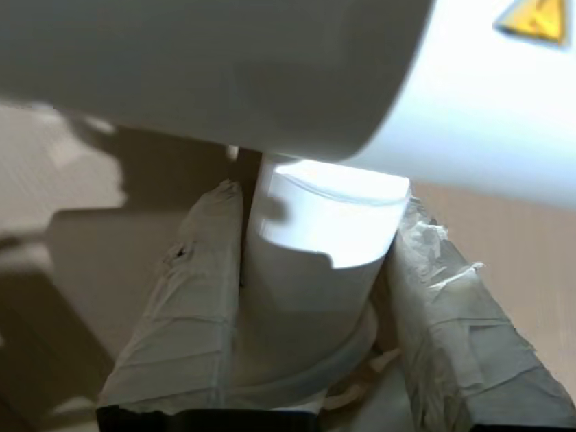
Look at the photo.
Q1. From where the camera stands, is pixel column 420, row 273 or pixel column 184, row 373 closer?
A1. pixel column 184, row 373

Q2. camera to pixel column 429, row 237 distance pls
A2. 4.3 inches

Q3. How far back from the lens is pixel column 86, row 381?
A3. 6.5 inches

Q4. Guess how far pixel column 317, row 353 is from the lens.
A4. 4.6 inches

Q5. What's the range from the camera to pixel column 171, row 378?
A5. 3.0 inches

